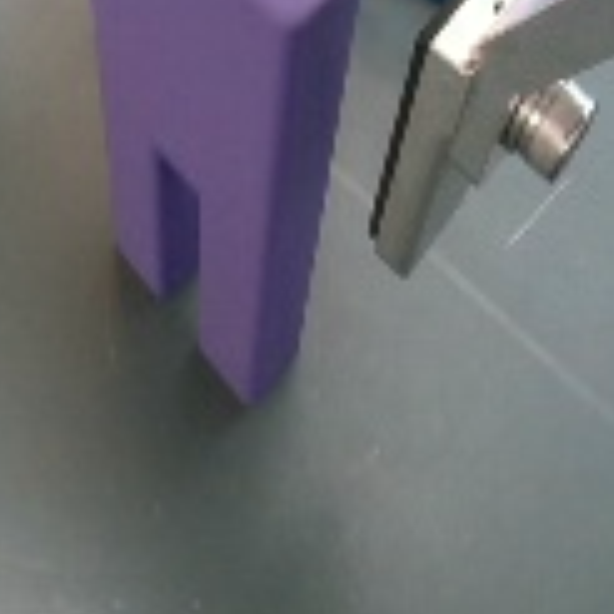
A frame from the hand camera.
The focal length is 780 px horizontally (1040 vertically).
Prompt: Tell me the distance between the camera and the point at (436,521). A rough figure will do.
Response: approx. 195mm

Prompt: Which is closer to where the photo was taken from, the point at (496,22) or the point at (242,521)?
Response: the point at (496,22)

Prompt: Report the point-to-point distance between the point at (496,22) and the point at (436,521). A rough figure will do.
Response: approx. 108mm

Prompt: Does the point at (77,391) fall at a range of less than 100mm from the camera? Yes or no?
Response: no

